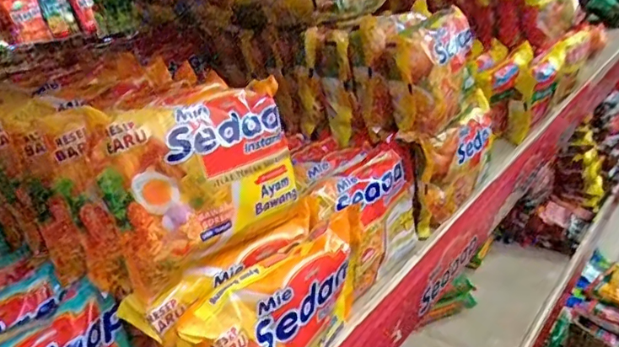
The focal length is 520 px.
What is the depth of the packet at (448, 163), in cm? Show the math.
Endpoints: (477, 88), (421, 238)
Real size ≈ 15.9 cm
Size in the image = √((477 − 421)² + (238 − 88)²) = 160 px
Distance = focal length × real size ÷ size in the image = 520 × 15.9 ÷ 160 = 51.7 cm
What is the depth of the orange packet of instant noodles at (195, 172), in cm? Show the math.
Endpoints: (100, 201), (283, 132)
Real size ≈ 12.1 cm
Size in the image = √((283 − 100)² + (201 − 132)²) = 196 px
Distance = focal length × real size ÷ size in the image = 520 × 12.1 ÷ 196 = 32.1 cm
